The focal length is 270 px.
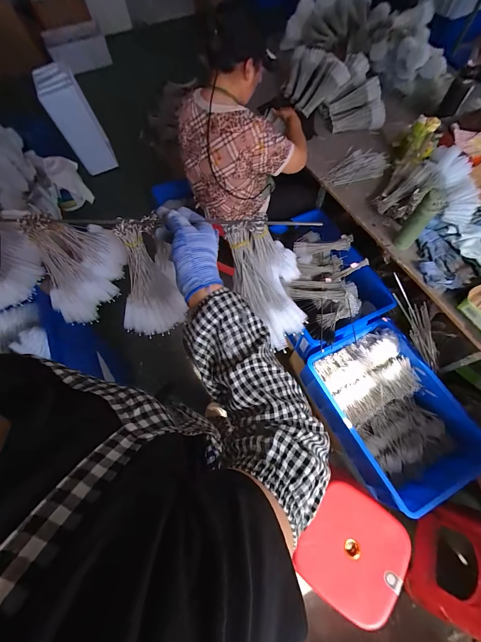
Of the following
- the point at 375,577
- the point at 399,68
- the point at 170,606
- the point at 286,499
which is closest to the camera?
the point at 170,606

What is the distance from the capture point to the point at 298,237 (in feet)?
4.162

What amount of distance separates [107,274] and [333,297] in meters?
0.798

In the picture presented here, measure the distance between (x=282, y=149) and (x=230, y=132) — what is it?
0.202 m

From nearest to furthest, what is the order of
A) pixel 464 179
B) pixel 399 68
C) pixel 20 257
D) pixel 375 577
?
pixel 20 257
pixel 375 577
pixel 464 179
pixel 399 68

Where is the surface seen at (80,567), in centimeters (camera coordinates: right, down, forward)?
(-7.2, 11.1, 12.2)

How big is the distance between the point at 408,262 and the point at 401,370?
1.357 ft

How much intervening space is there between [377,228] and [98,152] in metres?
1.837

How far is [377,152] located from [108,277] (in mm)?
1215

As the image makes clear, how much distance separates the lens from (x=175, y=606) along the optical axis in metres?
0.127

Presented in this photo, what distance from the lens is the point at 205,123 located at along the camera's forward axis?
0.879 meters

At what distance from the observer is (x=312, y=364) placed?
1.092 meters

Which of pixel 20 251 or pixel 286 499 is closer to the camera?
pixel 286 499

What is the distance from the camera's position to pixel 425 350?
941 millimetres

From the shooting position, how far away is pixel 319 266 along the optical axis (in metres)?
1.127

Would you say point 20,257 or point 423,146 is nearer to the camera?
point 20,257

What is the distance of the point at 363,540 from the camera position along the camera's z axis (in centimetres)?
78.3

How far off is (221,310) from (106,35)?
2.626 m

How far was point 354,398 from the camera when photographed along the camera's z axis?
3.455 feet

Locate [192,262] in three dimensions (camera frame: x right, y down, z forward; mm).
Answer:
(-58, -71, 327)

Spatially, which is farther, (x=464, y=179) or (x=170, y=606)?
(x=464, y=179)

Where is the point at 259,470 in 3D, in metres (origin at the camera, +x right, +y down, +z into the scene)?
(0.017, 0.137, 0.247)

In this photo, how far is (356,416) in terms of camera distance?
1023mm
